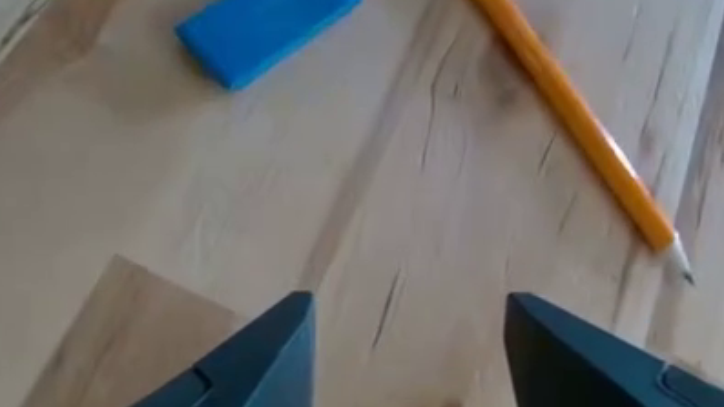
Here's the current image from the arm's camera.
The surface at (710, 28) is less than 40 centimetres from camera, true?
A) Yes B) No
A) Yes
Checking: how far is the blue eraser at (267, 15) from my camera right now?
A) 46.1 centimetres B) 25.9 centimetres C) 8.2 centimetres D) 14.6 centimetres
D) 14.6 centimetres
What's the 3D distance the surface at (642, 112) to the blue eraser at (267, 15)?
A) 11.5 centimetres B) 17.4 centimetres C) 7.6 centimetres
A) 11.5 centimetres
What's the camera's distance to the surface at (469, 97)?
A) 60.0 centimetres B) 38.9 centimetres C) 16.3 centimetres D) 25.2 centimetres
C) 16.3 centimetres
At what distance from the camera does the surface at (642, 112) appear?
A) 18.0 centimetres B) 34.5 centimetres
A) 18.0 centimetres
